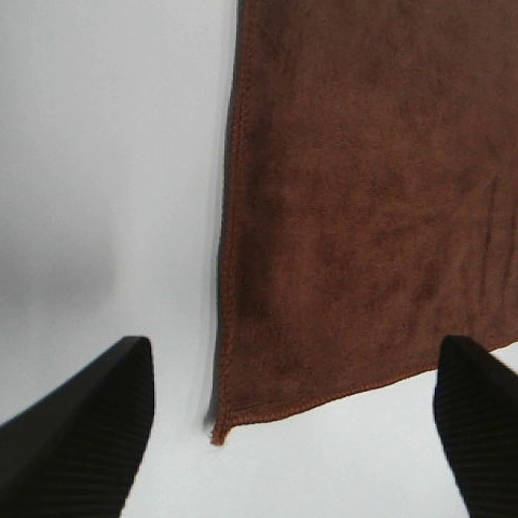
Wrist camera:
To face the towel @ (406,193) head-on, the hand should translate 2.1 inches to the right and 0.1 inches up.
